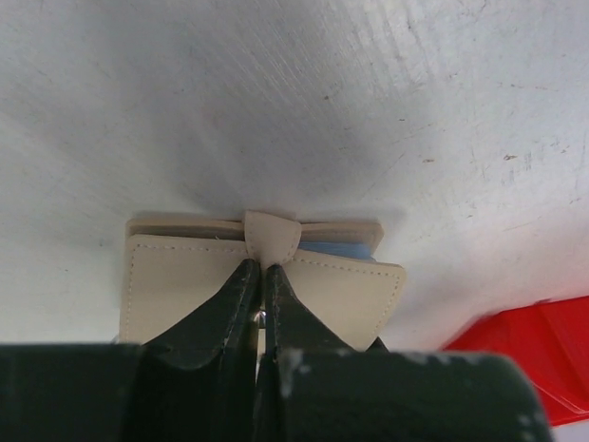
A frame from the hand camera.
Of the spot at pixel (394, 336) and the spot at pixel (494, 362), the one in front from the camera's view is the spot at pixel (494, 362).
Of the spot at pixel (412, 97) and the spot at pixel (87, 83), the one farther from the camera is the spot at pixel (412, 97).
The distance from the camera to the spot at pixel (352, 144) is 13.1 centimetres.
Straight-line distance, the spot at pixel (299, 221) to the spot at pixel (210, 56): 8.0 centimetres.
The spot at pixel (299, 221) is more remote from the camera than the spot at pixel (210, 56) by 6.7 centimetres.
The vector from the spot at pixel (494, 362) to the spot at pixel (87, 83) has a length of 9.9 centimetres.
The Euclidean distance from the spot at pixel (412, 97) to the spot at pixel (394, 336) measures 24.7 centimetres.
